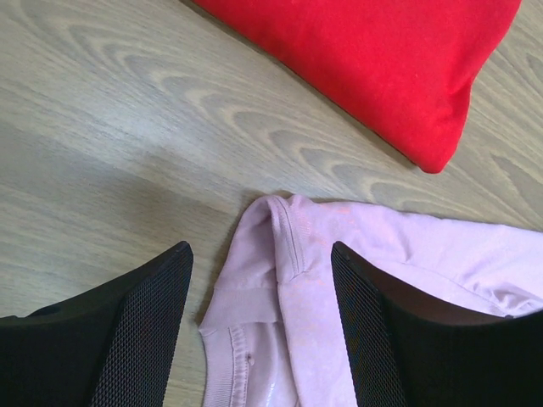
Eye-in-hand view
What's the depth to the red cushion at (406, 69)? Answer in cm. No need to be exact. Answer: 21 cm.
